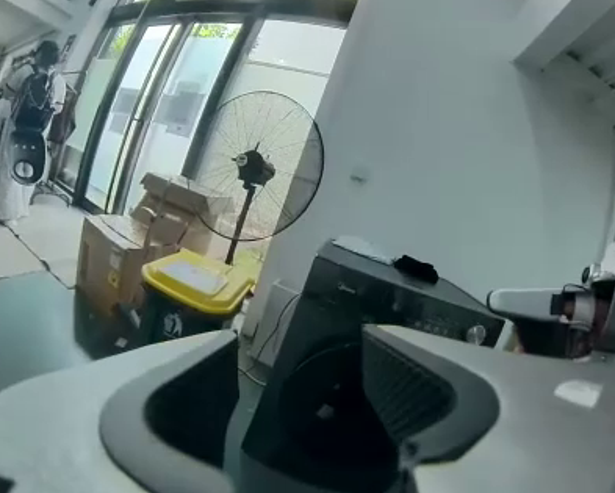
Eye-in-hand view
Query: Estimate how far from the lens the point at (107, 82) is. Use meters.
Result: 1.94
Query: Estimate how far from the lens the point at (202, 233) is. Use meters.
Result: 1.41
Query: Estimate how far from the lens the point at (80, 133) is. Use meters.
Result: 2.10
